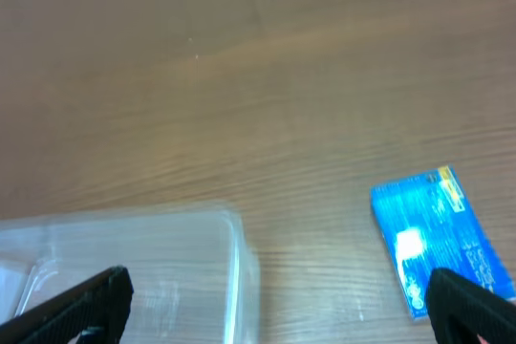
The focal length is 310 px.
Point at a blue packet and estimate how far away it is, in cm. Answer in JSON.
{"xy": [435, 238], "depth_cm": 27.8}
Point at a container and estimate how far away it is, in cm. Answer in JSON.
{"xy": [180, 247], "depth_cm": 36.8}
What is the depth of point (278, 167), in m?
0.395
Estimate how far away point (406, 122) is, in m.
0.386
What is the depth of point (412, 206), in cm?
29.8
